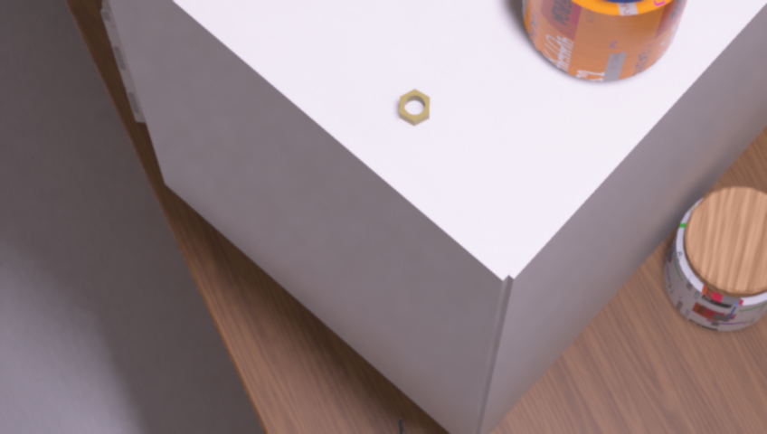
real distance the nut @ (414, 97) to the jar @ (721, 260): 0.4 metres.
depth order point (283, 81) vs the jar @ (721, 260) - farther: The jar @ (721, 260).
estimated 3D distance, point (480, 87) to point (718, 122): 0.3 metres.
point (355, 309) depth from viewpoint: 1.4 metres.
